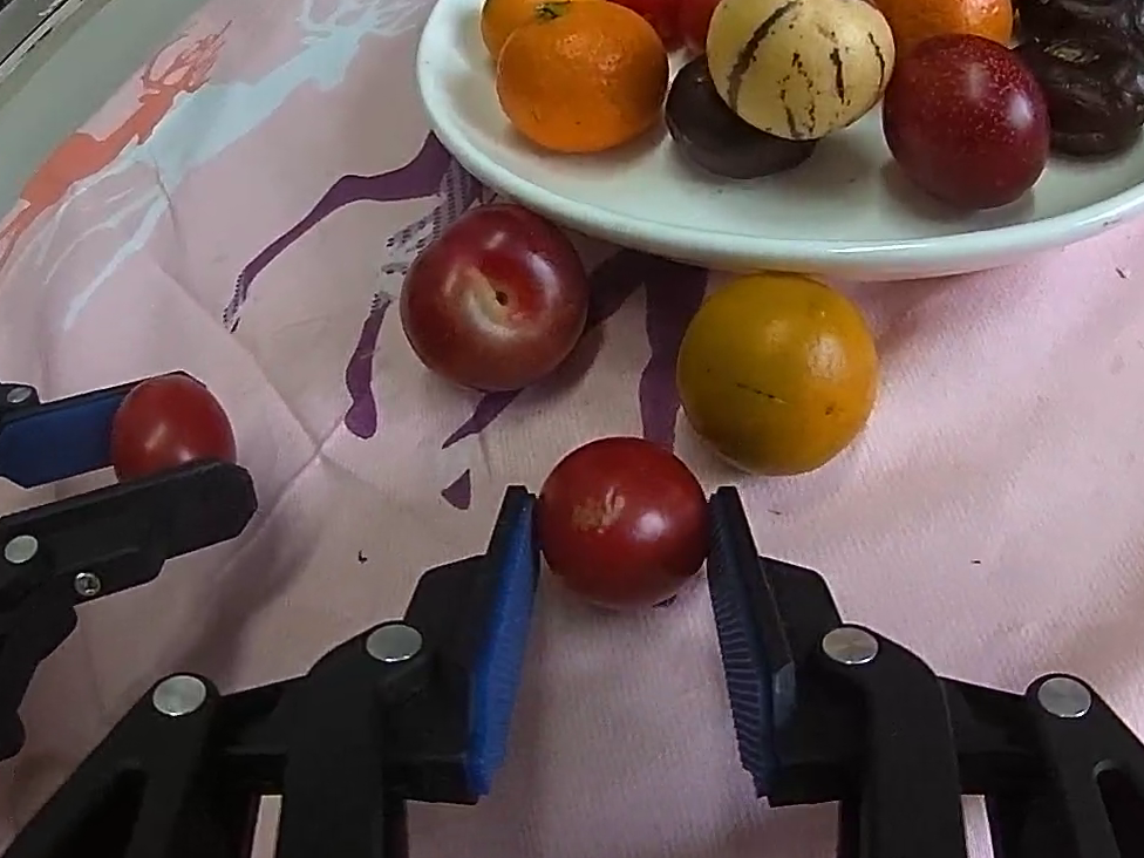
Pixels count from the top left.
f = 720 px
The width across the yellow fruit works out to 3.6 cm.
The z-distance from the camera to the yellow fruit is 12.1 cm.
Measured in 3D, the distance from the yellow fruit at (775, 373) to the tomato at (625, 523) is 3.6 cm.
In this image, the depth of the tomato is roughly 10.9 cm.
